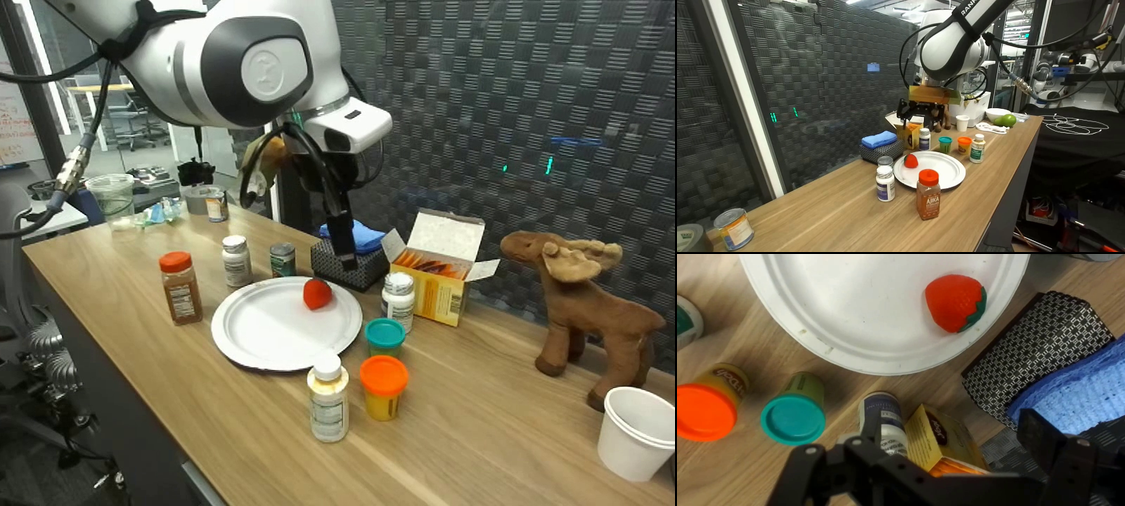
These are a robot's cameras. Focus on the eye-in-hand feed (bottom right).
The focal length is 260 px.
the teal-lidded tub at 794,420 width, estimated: 6.3 centimeters
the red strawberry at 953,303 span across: 4.7 centimeters
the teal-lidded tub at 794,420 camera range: 21.6 centimeters
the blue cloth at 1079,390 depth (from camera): 20.1 centimeters
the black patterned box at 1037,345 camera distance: 20.7 centimeters
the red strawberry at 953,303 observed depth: 20.6 centimeters
